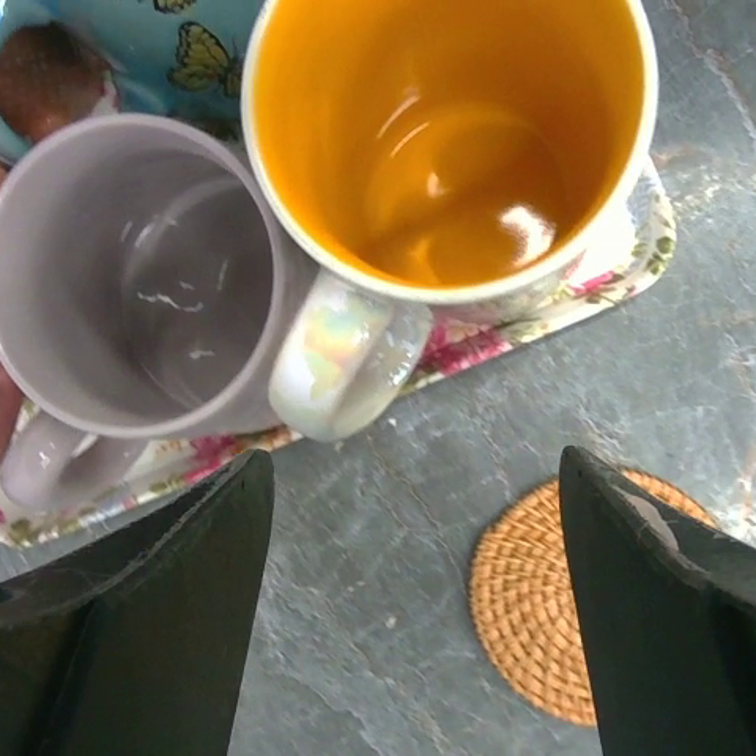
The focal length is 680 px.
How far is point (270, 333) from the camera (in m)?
0.18
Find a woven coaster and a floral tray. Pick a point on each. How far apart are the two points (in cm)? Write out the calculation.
Woven coaster: at (525, 615), depth ≈ 25.9 cm
Floral tray: at (621, 266), depth ≈ 25.1 cm
Gap in the image plane ≈ 13.6 cm
Depth gap = 25.9 − 25.1 = 0.8 cm
Total distance = √(gap in the image plane² + depth gap²) = √(13.6² + 0.8²) = 13.6 cm
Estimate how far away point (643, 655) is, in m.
0.09
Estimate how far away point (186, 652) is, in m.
0.10
